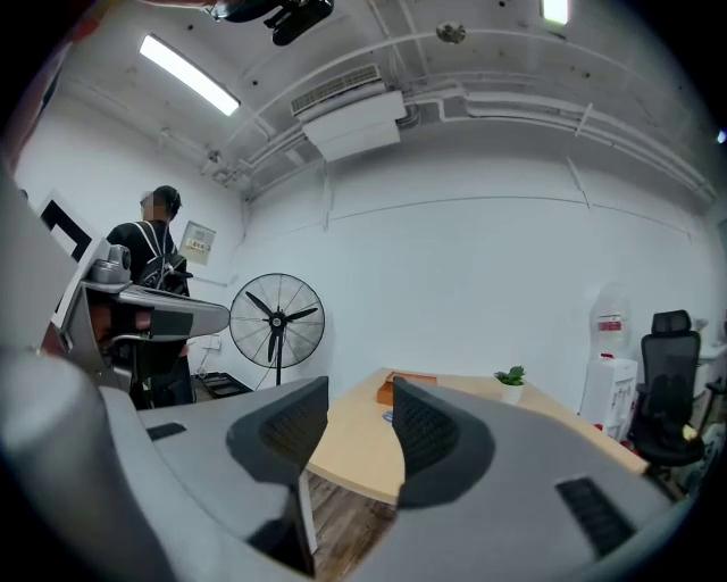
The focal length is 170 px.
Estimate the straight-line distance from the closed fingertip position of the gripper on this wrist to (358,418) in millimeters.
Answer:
550

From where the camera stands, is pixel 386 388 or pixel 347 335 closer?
pixel 386 388

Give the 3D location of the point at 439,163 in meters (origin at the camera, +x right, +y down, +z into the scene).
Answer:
(0.717, -1.237, 1.324)

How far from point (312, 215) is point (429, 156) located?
4.508 ft

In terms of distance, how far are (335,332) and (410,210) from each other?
120.4 centimetres

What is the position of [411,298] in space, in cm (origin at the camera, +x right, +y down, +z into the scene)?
(35.0, 3.6, 121.5)

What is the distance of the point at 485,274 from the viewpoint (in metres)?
1.041

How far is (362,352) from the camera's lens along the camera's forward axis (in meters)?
1.276

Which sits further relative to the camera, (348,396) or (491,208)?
(491,208)

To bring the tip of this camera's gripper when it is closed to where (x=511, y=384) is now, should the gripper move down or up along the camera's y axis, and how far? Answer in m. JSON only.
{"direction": "down", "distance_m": 0.328}

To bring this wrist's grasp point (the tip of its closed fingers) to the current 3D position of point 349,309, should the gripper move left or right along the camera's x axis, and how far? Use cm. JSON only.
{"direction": "left", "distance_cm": 10.8}

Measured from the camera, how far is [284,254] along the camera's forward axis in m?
1.835

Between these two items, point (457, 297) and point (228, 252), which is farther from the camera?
point (228, 252)

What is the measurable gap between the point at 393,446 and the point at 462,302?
0.986m

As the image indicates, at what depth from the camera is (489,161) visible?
1.135m

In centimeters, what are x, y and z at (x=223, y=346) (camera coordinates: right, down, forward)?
(-198.9, 74.8, 198.7)

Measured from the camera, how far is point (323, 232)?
1663 millimetres

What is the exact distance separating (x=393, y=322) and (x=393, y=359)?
0.271 metres

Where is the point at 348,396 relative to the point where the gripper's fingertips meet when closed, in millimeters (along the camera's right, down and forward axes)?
(-60, 401, 586)

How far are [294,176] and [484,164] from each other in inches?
89.40

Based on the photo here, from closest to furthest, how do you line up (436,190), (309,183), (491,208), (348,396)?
(348,396) → (491,208) → (436,190) → (309,183)

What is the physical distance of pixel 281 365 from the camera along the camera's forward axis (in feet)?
4.119

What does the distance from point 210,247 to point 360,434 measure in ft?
9.056

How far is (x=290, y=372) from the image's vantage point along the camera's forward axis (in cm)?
150.9

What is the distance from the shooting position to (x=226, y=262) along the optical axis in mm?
2110

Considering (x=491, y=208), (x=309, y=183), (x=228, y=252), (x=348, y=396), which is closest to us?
(x=348, y=396)

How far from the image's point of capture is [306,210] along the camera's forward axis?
1.837 meters
